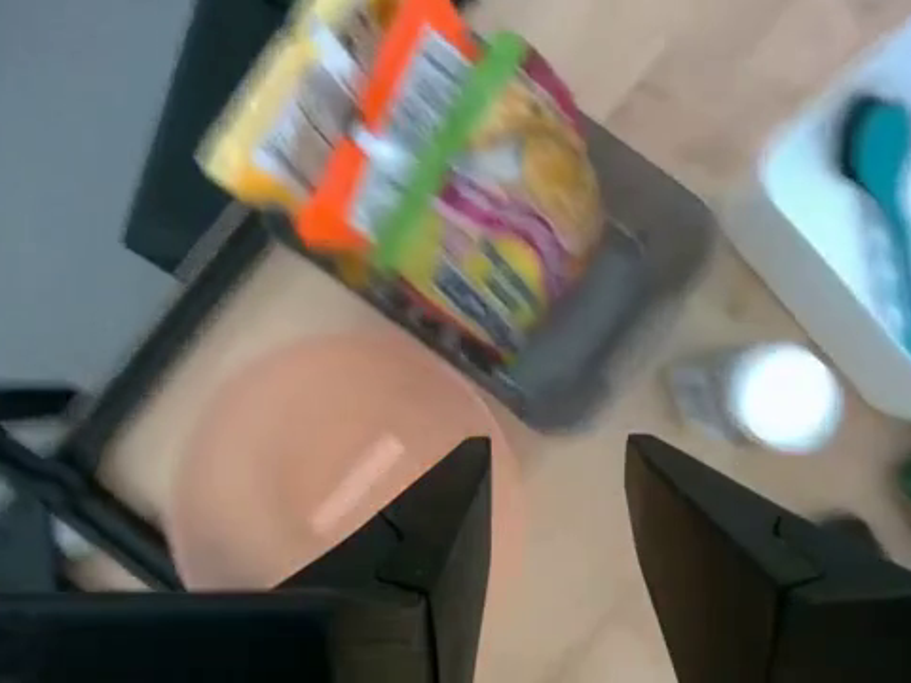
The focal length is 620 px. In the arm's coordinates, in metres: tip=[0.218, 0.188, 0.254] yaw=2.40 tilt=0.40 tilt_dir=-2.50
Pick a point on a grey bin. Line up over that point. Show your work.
Grey bin: at (615, 312)
Going straight down, the gripper lands at: (483, 400)
Gap right in the picture ≈ 0.073 m
Gap up in the picture ≈ 0.049 m
Picture right, in the arm's axes = (cos(yaw), sin(yaw)) = (cos(2.40), sin(2.40)) = (-0.737, 0.675)
Picture up, in the arm's axes = (-sin(yaw), cos(yaw)) = (-0.675, -0.737)
Move = gap right * picture right + gap up * picture up = 0.073 * (-0.737, 0.675) + 0.049 * (-0.675, -0.737) = (-0.087, 0.013) m
New position = tip + move = (0.218, 0.188) + (-0.087, 0.013) = (0.131, 0.201) m
Length of the move = sqrt((-0.087)^2 + 0.013^2) = 0.088 m
Lined up already (within 0.02 m)? 0.088 >= 0.02, so no
